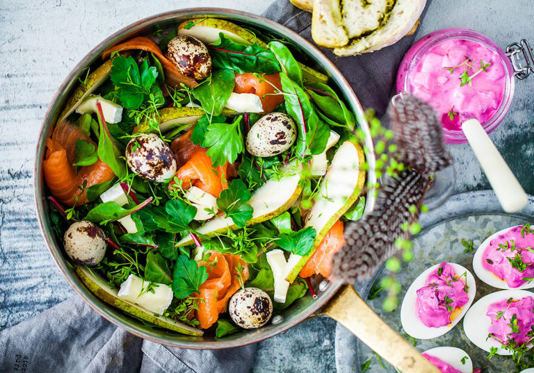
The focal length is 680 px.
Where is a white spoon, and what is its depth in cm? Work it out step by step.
Position in the image: (495, 167)
Opposite edges: (466, 120), (519, 209)
Apparent size = √((519 − 466)² + (209 − 120)²) = 104 px
True size ≈ 6.4 cm
Depth = focal length × true size ÷ apparent size = 680 × 6.4 ÷ 104 = 41.8 cm
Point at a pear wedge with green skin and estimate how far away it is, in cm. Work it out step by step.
Position in the image: (236, 36)
Opposite edges: (182, 22), (327, 76)
Apparent size = √((327 − 182)² + (76 − 22)²) = 155 px
True size ≈ 9.8 cm
Depth = focal length × true size ÷ apparent size = 680 × 9.8 ÷ 155 = 43.0 cm
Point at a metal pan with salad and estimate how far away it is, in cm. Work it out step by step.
Position in the image: (203, 176)
Opposite edges: (64, 242), (348, 109)
Apparent size = √((348 − 64)² + (242 − 109)²) = 314 px
True size ≈ 20.0 cm
Depth = focal length × true size ÷ apparent size = 680 × 20.0 ÷ 314 = 43.3 cm
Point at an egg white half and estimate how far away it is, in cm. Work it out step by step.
Position in the image: (411, 298)
Opposite edges: (405, 330), (468, 271)
Apparent size = √((468 − 405)² + (330 − 271)²) = 86 px
True size ≈ 6.3 cm
Depth = focal length × true size ÷ apparent size = 680 × 6.3 ÷ 86 = 49.8 cm
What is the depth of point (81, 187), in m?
0.437
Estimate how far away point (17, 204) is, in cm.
49.1
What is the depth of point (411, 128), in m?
0.378
